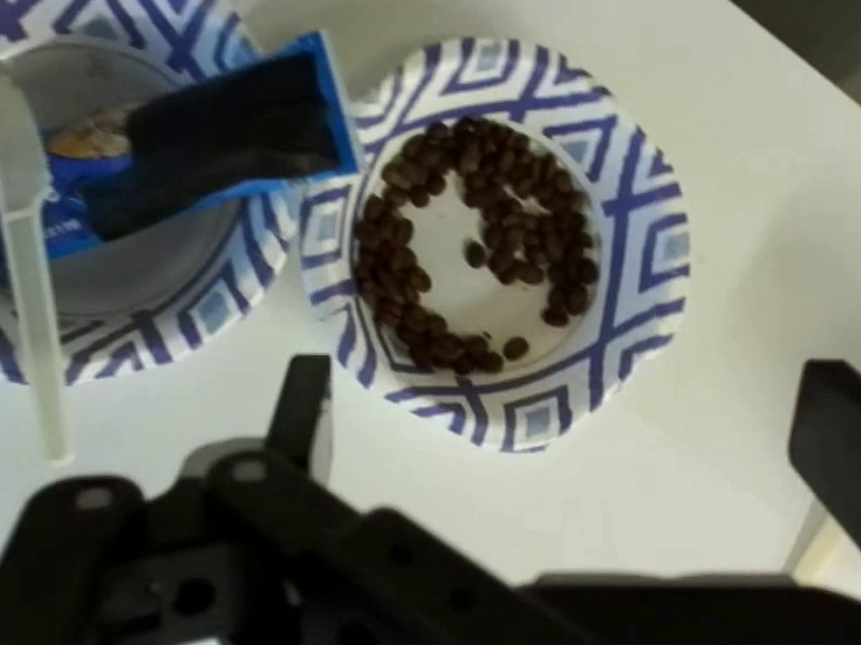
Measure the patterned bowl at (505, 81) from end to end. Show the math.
Actual size ≈ 14.0 cm
Edges: (360, 101), (618, 386)
Apparent size = √((618 − 360)² + (386 − 101)²) = 384 px
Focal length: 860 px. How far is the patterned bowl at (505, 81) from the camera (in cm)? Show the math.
Depth = focal length × actual size ÷ apparent size = 860 × 14.0 ÷ 384 = 31.4 cm
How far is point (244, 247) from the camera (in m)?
0.292
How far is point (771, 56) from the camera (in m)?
0.383
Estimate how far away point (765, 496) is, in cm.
37.0
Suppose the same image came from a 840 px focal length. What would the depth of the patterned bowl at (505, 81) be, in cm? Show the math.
Depth = focal length × actual size ÷ apparent size = 840 × 14.0 ÷ 384 = 30.6 cm
